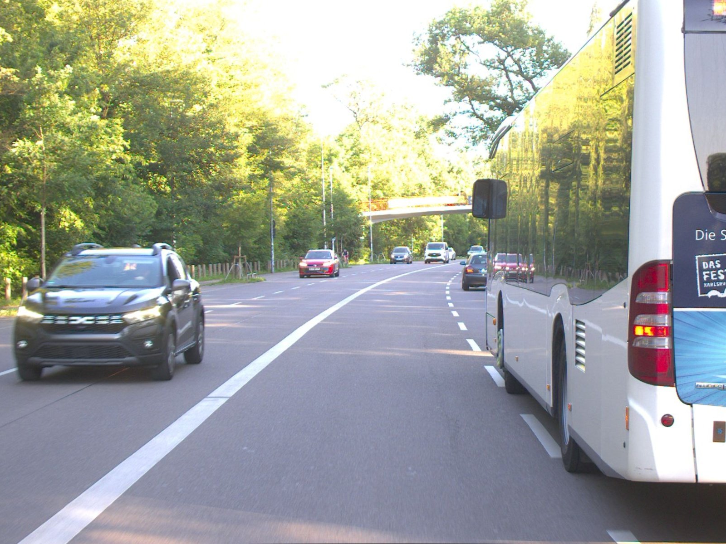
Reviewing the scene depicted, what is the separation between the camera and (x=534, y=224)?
46.0ft

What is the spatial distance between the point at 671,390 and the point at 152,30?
203 feet

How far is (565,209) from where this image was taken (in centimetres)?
1143

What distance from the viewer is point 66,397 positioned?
1662cm

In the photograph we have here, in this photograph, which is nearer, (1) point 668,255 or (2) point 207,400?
(1) point 668,255

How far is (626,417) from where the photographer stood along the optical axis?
26.4ft

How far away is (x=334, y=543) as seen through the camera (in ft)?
27.4

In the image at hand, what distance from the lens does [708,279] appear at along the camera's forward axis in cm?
657

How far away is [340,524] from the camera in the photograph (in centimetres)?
889

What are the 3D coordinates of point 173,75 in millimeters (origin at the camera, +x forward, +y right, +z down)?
(67517, -8241, -8484)

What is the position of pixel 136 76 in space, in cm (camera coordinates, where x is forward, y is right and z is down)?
(6564, -957, -821)

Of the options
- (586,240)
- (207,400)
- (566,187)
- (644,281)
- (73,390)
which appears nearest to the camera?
(644,281)

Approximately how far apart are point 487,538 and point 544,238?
5065mm

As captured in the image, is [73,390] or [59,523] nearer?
[59,523]

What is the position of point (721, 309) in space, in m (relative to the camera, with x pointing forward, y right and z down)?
(6.60, 1.52, 0.16)

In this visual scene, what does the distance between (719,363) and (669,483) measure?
1.84 ft

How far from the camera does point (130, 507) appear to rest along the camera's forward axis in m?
9.52

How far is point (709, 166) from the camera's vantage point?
6550 mm

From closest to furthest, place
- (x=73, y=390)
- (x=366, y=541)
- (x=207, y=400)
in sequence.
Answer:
(x=366, y=541)
(x=207, y=400)
(x=73, y=390)

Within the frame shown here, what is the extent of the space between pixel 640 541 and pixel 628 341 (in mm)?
1257

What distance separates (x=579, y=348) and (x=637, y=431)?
8.83 feet

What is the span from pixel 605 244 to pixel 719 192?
250cm

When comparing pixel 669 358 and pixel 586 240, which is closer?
pixel 669 358
